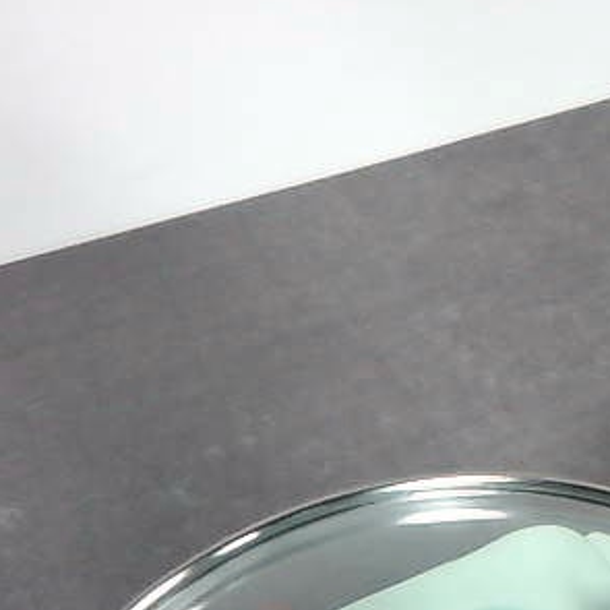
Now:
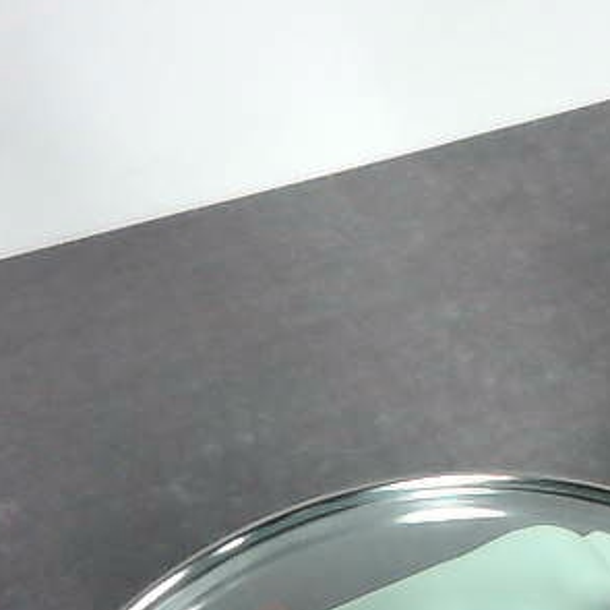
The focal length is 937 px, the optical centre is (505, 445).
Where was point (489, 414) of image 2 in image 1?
[489, 414]
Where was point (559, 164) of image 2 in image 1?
[558, 164]
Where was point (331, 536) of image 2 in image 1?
[328, 538]
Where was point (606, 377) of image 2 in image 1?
[607, 376]
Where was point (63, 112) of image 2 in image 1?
[62, 117]
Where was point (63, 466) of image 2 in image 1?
[65, 470]
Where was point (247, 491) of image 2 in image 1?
[248, 493]
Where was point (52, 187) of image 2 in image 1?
[53, 191]
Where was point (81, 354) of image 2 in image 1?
[83, 358]
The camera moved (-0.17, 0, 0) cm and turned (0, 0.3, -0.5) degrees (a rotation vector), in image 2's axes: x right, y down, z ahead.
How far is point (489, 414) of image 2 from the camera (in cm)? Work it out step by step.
In image 1: (489, 414)
Lens distortion: small
With the camera's turn undone = (489, 414) rotated by (0, -0.3, 0.5) degrees = (484, 414)
Shift in x = 484 - 489 = -5 px, too small to triangulate
Depth by eye: about 52.2 cm
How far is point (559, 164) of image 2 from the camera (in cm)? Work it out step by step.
In image 1: (558, 164)
Lens distortion: small
With the camera's turn undone = (558, 164) rotated by (0, -0.3, 0.5) degrees = (556, 165)
Shift in x = 556 - 559 = -3 px, too small to triangulate
Depth by eye: about 69.0 cm
